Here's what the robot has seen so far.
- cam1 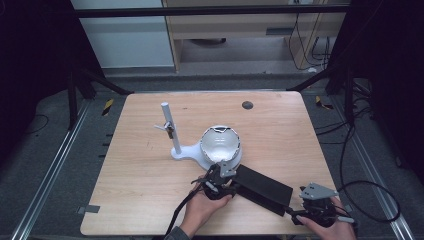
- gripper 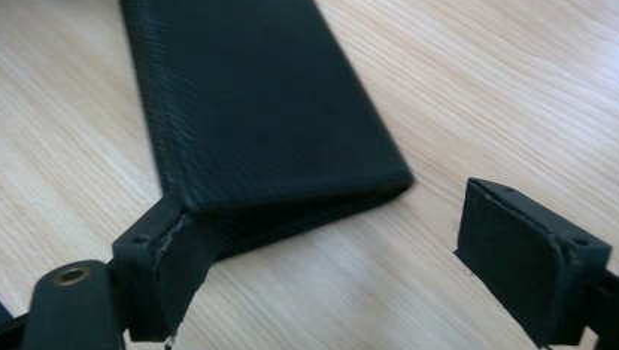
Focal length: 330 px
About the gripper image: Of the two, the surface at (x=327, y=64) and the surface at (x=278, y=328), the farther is the surface at (x=327, y=64).
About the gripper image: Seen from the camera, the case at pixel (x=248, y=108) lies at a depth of 12.1 cm.
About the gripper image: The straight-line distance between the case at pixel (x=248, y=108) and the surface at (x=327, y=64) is 5.0 cm.
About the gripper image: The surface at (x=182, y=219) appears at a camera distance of 7.3 cm.
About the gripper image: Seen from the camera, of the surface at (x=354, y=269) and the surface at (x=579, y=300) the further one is the surface at (x=354, y=269).
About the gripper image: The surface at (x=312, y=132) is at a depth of 12.6 cm.
